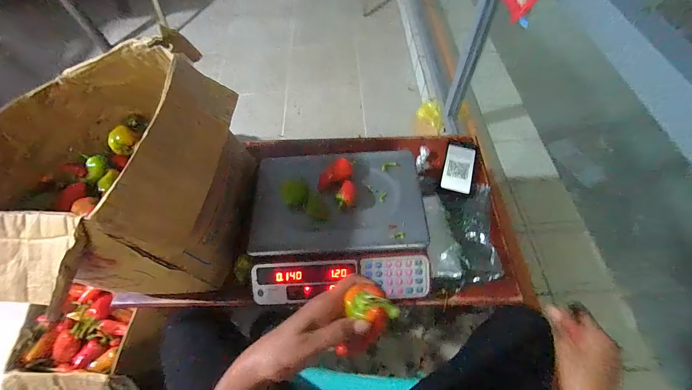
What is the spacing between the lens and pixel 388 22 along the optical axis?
6.209ft

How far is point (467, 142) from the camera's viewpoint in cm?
79.1

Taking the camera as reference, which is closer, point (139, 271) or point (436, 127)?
point (139, 271)

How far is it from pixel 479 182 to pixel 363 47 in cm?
137.6

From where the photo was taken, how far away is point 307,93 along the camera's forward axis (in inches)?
62.28

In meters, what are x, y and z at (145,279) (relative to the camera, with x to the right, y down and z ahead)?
(-0.334, 0.141, 0.489)

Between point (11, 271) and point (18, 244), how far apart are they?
3.6cm

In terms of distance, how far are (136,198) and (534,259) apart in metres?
1.06

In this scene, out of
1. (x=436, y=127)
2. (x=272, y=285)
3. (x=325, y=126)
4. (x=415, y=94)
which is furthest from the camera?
(x=415, y=94)

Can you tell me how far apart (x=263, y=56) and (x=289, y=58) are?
159 millimetres

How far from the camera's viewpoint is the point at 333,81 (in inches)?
64.15

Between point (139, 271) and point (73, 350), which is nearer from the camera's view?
point (139, 271)

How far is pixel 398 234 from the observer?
0.56 m

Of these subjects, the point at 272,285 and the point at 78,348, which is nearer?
the point at 272,285

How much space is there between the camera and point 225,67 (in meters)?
1.66

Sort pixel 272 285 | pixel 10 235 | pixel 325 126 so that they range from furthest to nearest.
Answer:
pixel 325 126, pixel 272 285, pixel 10 235

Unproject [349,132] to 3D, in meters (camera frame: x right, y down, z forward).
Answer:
(0.015, -0.294, 1.390)

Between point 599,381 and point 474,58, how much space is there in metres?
0.90

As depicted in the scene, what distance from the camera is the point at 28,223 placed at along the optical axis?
1.268 ft

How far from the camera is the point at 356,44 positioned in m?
1.79

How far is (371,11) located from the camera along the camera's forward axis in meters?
1.96

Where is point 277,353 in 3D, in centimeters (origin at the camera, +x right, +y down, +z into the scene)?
(-6.3, 14.6, 27.1)

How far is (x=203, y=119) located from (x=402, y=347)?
0.85 metres
